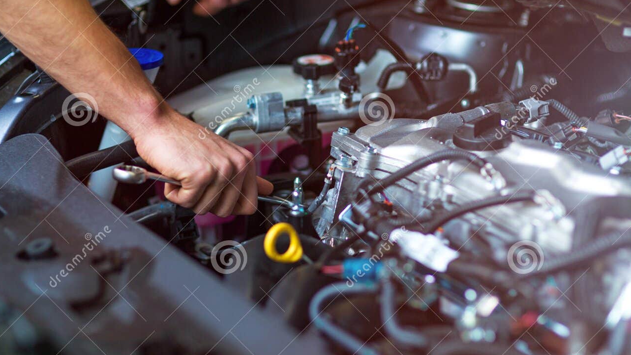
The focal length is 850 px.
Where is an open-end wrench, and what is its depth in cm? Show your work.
Position in the image: (148, 176)
Edge pixels: (113, 171), (300, 205)
Apparent size = sqrt((300 - 113)**2 + (205 - 171)**2) = 190 px
Actual size ~ 15.5 cm
Distance from the camera = focal length * actual size / apparent size = 850 * 15.5 / 190 = 69.3 cm
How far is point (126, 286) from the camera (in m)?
0.60
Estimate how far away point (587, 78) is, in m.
0.91
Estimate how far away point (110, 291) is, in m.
0.60
